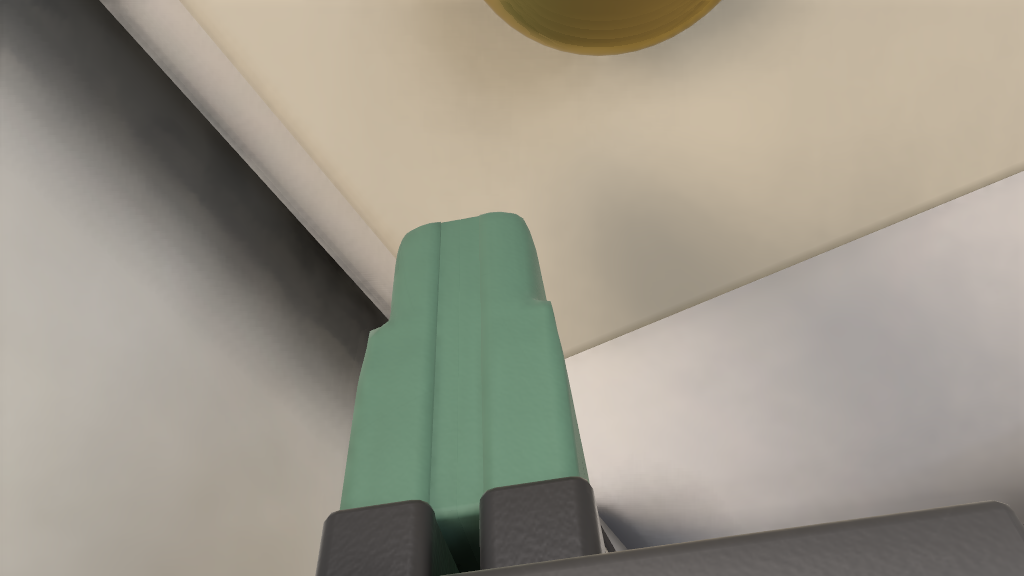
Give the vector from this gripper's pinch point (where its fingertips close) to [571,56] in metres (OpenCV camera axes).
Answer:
(0.016, -0.049, 0.024)

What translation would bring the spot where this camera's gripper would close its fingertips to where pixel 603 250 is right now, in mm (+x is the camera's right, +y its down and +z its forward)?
(26, -12, 55)

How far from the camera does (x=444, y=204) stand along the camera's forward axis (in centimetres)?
17.6

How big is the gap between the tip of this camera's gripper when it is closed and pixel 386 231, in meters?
0.06

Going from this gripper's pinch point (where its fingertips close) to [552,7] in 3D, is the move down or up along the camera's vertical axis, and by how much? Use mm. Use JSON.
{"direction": "up", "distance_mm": 46}

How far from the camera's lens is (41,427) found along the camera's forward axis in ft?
0.57

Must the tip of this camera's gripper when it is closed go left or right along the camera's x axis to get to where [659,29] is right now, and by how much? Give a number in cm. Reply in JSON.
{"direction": "right", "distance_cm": 2.8}

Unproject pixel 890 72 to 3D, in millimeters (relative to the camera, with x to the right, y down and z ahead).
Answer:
(77, -44, 160)

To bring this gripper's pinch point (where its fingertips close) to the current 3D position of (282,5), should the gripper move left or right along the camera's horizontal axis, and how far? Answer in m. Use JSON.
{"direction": "left", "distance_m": 0.039}

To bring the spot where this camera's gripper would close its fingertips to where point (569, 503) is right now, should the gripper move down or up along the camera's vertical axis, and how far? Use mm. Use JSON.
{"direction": "down", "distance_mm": 18}

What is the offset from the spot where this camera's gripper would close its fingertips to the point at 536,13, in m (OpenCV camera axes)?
(0.008, -0.046, -0.010)

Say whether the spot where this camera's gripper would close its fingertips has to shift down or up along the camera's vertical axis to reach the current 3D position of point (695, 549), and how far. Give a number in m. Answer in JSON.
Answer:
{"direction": "down", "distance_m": 0.018}

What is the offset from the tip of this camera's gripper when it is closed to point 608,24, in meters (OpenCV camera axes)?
(0.020, -0.044, -0.009)

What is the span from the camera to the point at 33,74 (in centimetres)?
21.4

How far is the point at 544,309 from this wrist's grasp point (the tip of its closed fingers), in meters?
0.03

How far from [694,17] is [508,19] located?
0.03 meters

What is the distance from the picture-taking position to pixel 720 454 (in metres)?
0.32

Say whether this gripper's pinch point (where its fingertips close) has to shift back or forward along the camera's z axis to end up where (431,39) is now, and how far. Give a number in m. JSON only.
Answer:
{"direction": "forward", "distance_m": 0.020}
